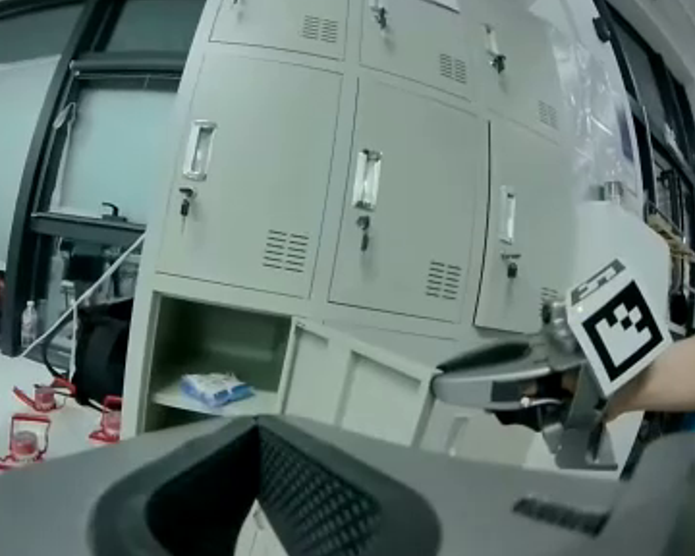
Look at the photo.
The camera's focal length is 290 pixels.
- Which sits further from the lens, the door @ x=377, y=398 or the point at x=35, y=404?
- the point at x=35, y=404
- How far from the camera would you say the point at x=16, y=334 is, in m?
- ~0.756 m
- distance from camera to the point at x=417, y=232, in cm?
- ~53.4 cm
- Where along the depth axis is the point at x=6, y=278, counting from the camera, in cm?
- ~71.6 cm
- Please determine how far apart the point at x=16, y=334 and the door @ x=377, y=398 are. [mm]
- ~1568 mm
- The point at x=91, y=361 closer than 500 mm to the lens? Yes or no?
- no
